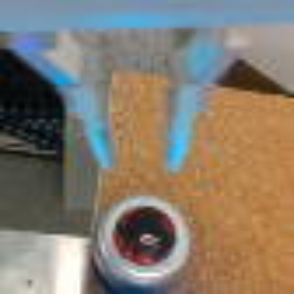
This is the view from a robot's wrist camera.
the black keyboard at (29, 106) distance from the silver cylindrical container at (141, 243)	1688 mm.
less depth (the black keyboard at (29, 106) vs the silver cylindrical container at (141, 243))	The silver cylindrical container.
